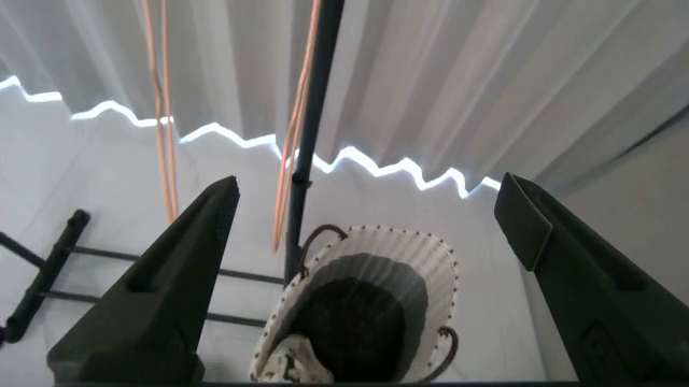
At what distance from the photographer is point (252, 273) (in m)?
1.152

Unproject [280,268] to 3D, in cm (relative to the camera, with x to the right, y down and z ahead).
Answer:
(-20.7, 26.0, 118.6)

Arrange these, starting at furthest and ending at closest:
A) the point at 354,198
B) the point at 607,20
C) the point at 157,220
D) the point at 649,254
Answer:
the point at 354,198, the point at 157,220, the point at 649,254, the point at 607,20

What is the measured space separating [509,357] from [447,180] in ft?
2.265

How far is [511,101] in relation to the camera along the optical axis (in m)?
1.057

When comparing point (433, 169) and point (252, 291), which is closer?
point (252, 291)

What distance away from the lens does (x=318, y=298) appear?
1.055m

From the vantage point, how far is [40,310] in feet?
3.236

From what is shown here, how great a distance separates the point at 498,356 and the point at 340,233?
2.624ft

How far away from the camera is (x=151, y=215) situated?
119.6cm

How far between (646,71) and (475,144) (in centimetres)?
49.4

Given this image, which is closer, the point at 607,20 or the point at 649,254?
the point at 607,20

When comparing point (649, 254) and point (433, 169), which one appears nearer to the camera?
point (649, 254)

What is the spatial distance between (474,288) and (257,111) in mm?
1014

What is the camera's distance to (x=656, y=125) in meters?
1.015

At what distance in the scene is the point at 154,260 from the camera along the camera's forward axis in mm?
138

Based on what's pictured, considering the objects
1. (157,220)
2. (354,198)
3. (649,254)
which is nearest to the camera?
(649,254)

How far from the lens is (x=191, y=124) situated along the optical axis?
1.309 metres

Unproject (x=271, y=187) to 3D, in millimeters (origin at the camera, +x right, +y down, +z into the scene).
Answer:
(-266, -18, 1336)

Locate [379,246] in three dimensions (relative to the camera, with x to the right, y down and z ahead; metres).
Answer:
(0.098, 0.141, 0.898)

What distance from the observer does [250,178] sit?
134.1 cm

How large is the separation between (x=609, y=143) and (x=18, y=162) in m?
1.994

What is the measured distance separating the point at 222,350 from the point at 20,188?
2.870 feet
